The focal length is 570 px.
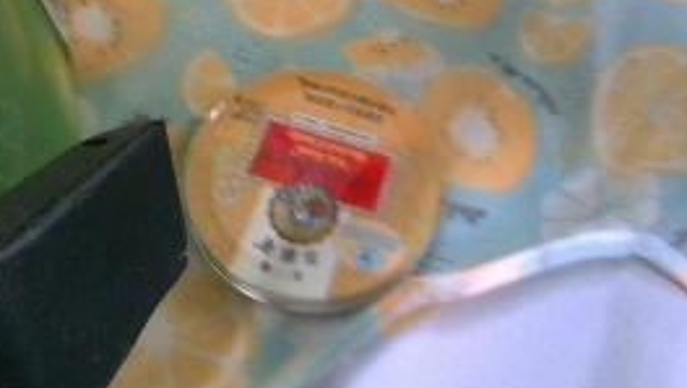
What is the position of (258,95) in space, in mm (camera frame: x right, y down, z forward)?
(-24, -29, 167)

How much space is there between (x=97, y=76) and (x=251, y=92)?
58 mm

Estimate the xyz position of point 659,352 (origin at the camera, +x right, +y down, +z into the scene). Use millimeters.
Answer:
(99, 50, 167)

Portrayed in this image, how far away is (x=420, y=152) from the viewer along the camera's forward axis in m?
0.164

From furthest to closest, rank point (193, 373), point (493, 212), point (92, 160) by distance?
point (493, 212) > point (193, 373) > point (92, 160)

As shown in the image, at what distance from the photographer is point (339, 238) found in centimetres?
15.1

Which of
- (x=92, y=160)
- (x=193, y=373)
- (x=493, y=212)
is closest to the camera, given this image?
(x=92, y=160)

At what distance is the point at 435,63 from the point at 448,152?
0.117 ft

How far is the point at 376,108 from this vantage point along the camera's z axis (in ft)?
0.551

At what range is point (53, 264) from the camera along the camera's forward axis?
0.216 feet

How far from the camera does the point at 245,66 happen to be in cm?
19.7

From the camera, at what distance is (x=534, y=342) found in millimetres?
166

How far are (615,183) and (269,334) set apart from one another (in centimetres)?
12.1

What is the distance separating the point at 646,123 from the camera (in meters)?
0.182

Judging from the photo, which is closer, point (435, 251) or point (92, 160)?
point (92, 160)

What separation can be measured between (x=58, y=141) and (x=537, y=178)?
0.144 m

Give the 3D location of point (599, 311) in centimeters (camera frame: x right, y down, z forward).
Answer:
(8.1, 3.7, 17.1)

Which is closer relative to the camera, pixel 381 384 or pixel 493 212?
pixel 381 384

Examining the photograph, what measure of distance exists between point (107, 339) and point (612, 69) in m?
0.179

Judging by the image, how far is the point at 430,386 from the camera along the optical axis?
0.523ft

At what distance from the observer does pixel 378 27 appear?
20.9 centimetres

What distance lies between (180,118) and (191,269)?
5.1cm
